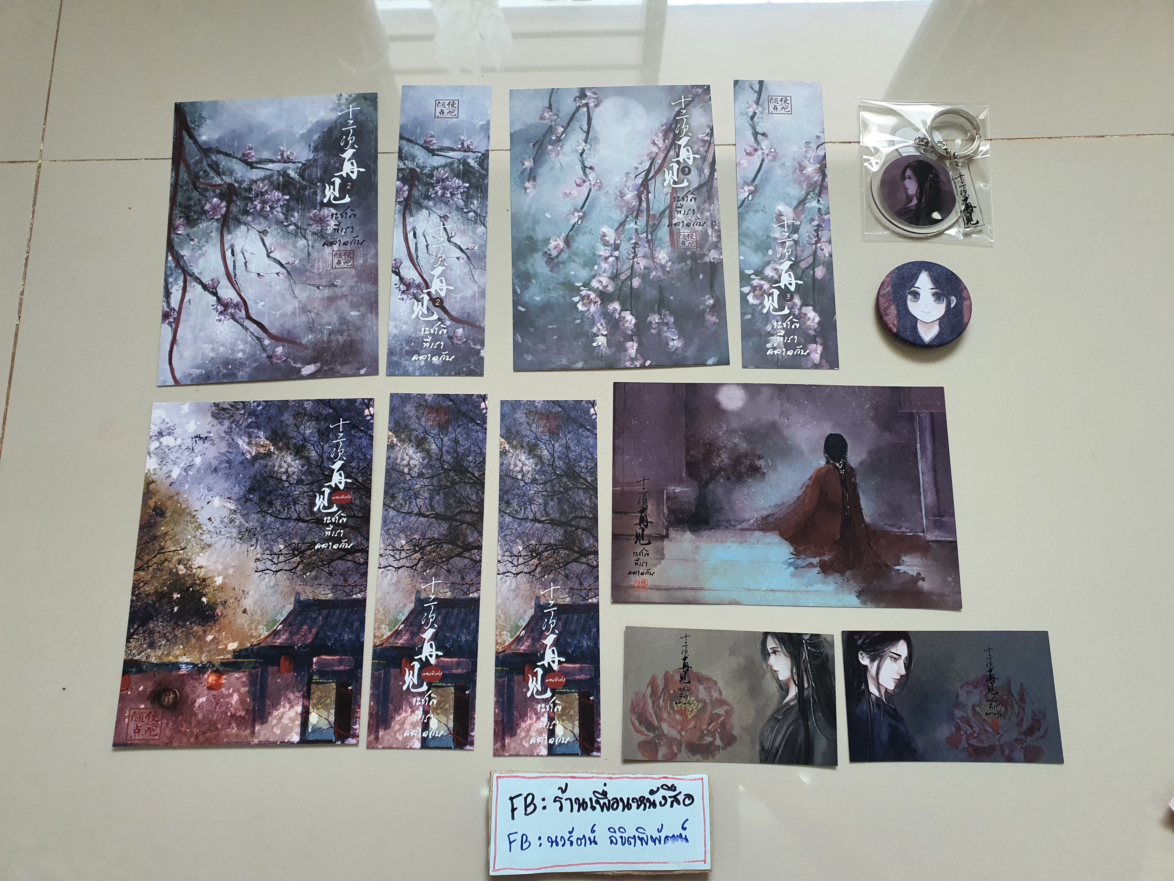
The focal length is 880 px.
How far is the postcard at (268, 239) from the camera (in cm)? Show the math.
Edge pixels: (266, 98), (266, 380)
Real size ≈ 13.7 cm
Size in pixels = 380 − 98 = 282 px
Distance = focal length × real size / size in pixels = 880 × 13.7 / 282 = 42.8 cm
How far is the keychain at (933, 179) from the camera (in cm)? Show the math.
Edge pixels: (925, 103), (925, 239)
Real size ≈ 6.7 cm
Size in pixels = 239 − 103 = 136 px
Distance = focal length × real size / size in pixels = 880 × 6.7 / 136 = 43.4 cm
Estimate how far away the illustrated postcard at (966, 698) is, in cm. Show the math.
Edge pixels: (845, 699), (1056, 699)
Real size ≈ 9.0 cm
Size in pixels = 1056 − 845 = 211 px
Distance = focal length × real size / size in pixels = 880 × 9.0 / 211 = 37.5 cm
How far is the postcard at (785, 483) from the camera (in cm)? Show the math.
Edge pixels: (611, 491), (954, 498)
Real size ≈ 15.4 cm
Size in pixels = √((954 − 611)² + (498 − 491)²) = 343 px
Distance = focal length × real size / size in pixels = 880 × 15.4 / 343 = 39.5 cm
